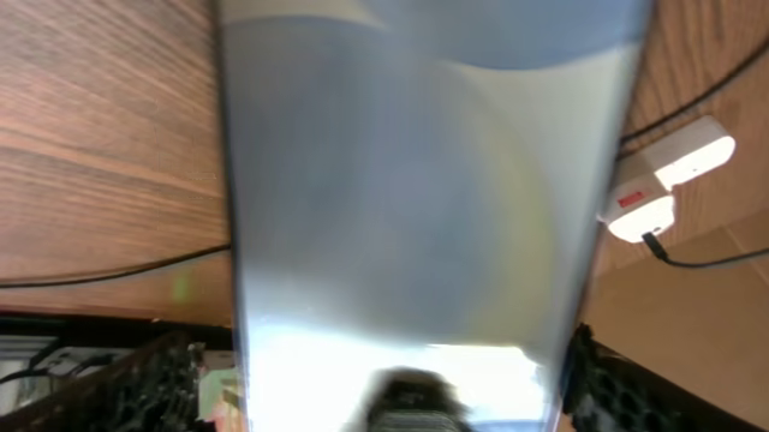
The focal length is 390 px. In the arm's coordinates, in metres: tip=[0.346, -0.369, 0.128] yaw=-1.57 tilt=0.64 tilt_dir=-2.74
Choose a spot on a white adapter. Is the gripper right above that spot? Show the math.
White adapter: at (695, 149)
Where the gripper would land: (295, 27)
Error right in the image: about 0.279 m
Error up in the image: about -0.127 m
Image right, in the arm's axes = (cos(yaw), sin(yaw)) = (cos(-1.57), sin(-1.57)) = (0.001, -1.000)
Image up, in the arm's axes = (-sin(yaw), cos(yaw)) = (1.000, 0.001)
Move = error right * image right + error up * image up = 0.279 * (0.001, -1.000) + (-0.127) * (1.000, 0.001) = (-0.127, -0.279) m
Goal = tip + move = (0.346, -0.369) + (-0.127, -0.279) = (0.219, -0.648) m
Length of the move = sqrt((-0.127)^2 + (-0.279)^2) = 0.307 m
Lined up (within 0.02 m)? 0.307 >= 0.02, so no
